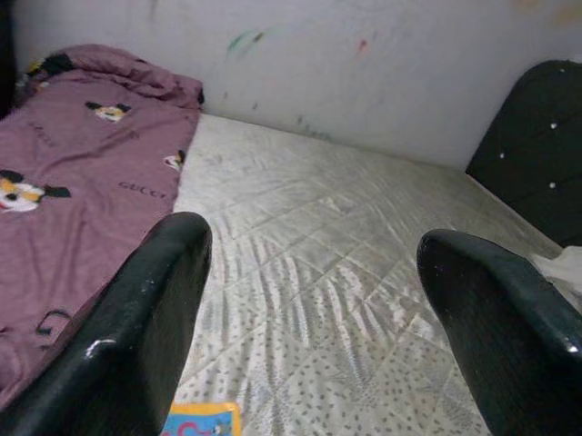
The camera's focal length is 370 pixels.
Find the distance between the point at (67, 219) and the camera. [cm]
Maybe 64.6 centimetres.
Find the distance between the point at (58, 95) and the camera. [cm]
Maybe 103.8 centimetres.
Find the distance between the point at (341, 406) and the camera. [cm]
Maybe 50.9 centimetres.
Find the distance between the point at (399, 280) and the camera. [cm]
Maybe 80.9 centimetres.
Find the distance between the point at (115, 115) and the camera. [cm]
Maybe 103.4 centimetres.
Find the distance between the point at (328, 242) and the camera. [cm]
Maybe 85.9 centimetres.
